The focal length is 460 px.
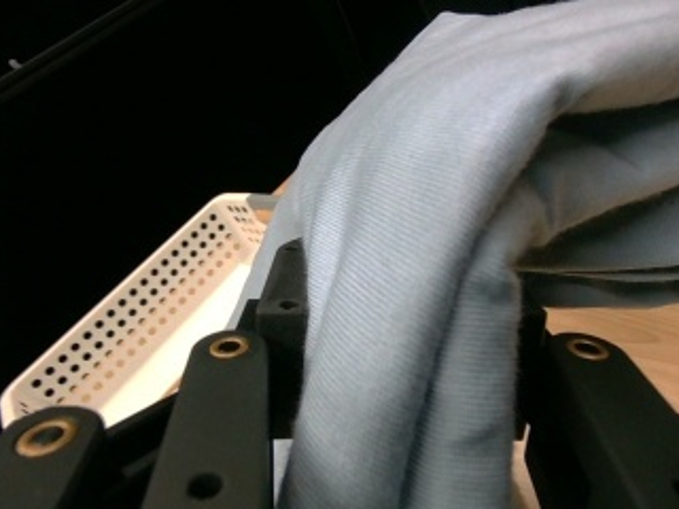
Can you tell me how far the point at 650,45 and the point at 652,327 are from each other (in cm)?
26.4

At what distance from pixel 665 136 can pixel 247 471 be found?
3.05 inches

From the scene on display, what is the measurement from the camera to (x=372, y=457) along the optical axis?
5.6cm

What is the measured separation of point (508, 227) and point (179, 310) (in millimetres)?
506

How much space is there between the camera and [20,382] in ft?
1.387

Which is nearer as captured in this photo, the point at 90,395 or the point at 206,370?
the point at 206,370

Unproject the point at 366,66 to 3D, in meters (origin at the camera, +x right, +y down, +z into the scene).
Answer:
(0.084, -0.592, 1.449)

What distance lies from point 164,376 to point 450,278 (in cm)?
47.6

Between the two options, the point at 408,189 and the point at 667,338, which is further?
the point at 667,338

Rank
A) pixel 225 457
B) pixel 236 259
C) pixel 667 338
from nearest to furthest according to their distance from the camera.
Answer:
1. pixel 225 457
2. pixel 667 338
3. pixel 236 259

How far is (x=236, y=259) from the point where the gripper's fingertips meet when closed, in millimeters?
464

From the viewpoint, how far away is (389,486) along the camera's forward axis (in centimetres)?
5.7

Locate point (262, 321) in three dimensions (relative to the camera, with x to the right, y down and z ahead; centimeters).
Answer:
(-1.3, 1.1, 7.9)

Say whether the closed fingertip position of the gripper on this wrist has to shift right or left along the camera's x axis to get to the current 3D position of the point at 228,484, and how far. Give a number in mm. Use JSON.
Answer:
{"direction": "left", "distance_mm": 19}

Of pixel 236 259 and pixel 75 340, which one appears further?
pixel 236 259

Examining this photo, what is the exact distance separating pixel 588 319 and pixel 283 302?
0.273 metres

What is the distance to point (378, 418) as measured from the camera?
0.056m

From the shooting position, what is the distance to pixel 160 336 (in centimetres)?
50.6

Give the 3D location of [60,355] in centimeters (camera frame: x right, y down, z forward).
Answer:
(-27.3, 9.8, 44.4)

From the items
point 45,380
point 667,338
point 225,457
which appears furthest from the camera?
point 45,380

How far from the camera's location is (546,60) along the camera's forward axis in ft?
0.199

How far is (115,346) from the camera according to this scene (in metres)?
0.476

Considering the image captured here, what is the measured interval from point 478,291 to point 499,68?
31 millimetres

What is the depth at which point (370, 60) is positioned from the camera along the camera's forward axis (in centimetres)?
145.1

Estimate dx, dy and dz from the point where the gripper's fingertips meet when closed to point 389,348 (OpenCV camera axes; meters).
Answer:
(-0.001, 0.005, -0.056)

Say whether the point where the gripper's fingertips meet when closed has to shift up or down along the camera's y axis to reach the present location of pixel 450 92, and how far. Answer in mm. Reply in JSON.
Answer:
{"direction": "up", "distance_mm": 29}

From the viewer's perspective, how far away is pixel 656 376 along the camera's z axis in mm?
251
